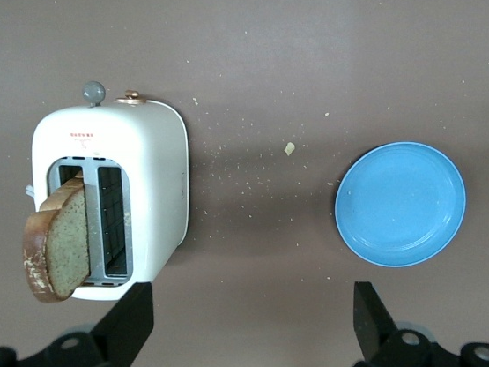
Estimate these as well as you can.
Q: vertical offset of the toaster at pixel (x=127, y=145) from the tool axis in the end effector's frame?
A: I'd say 60 millimeters up.
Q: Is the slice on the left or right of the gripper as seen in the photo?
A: From what I can see, left.
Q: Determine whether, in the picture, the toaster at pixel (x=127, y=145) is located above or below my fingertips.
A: In the picture, the toaster at pixel (x=127, y=145) is above the fingertips.
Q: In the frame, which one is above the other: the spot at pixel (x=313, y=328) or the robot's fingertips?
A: In the frame, the robot's fingertips are above the spot at pixel (x=313, y=328).
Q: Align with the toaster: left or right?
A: Looks like left.
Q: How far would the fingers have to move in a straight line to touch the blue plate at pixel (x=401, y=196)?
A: approx 419 millimeters
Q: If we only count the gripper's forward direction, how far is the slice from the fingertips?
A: About 150 millimeters along the axis.
